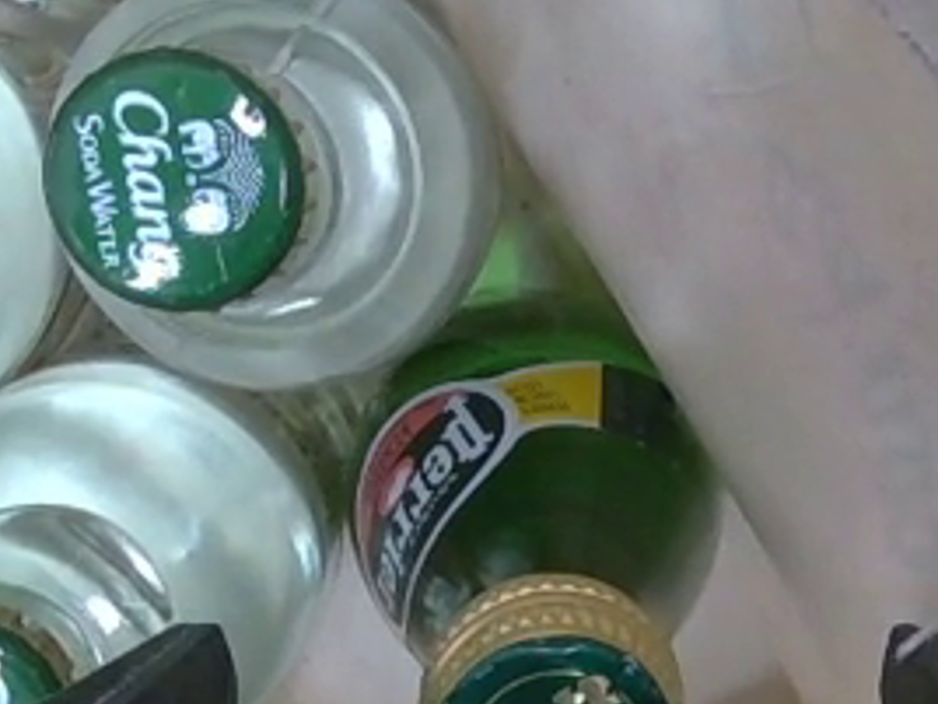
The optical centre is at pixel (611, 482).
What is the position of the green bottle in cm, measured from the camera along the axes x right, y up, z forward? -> (-1.0, -0.4, 18.2)
